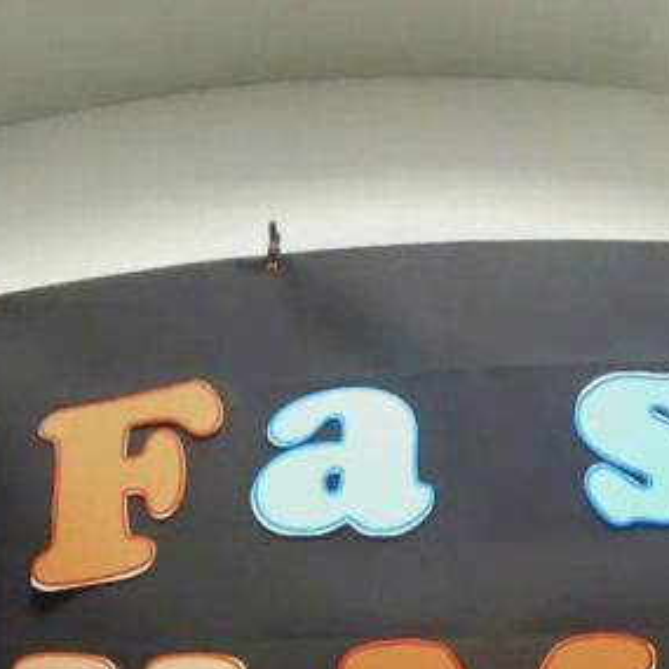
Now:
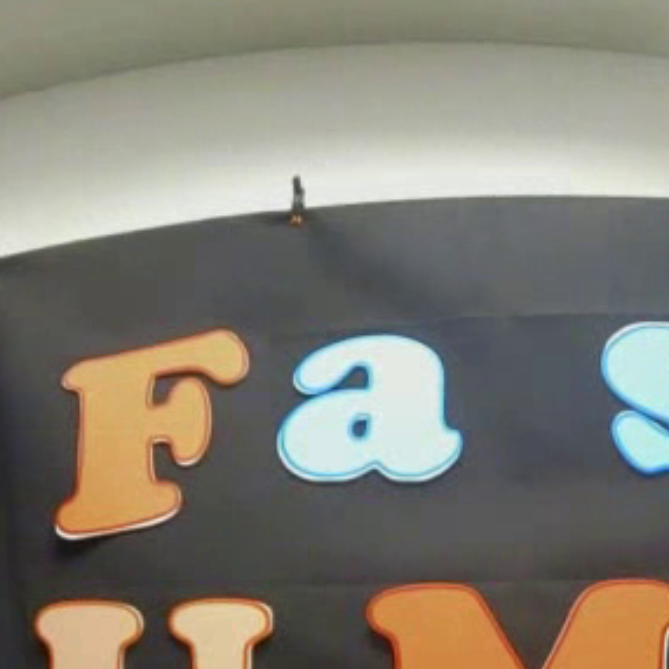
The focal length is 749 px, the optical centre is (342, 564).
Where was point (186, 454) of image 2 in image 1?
[160, 507]
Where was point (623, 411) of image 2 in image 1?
[595, 464]
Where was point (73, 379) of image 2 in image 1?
[49, 428]
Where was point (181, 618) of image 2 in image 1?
out of view
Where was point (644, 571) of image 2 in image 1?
[615, 624]
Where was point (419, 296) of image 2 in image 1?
[393, 347]
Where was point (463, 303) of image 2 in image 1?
[437, 354]
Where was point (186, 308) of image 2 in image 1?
[161, 357]
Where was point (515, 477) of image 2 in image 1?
[486, 531]
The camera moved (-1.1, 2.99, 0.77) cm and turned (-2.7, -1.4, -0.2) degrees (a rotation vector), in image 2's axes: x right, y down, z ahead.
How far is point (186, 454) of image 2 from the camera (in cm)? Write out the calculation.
Same point in image 1: (160, 507)
Lens distortion: too large to triangulate
Depth by eye ~ 90.8 cm
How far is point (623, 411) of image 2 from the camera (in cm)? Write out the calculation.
Same point in image 1: (595, 464)
Lens distortion: too large to triangulate
Depth by eye ~ 81.5 cm
